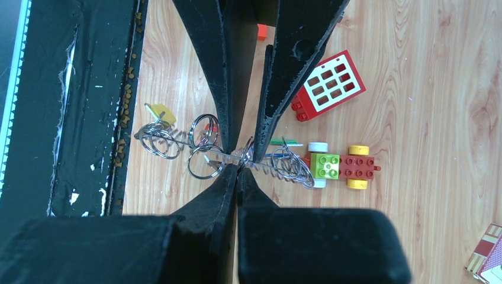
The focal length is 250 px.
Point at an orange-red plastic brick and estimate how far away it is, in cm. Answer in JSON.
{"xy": [358, 168], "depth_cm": 35.1}
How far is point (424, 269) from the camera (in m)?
0.400
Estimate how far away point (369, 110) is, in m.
0.390
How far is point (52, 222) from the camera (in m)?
0.034
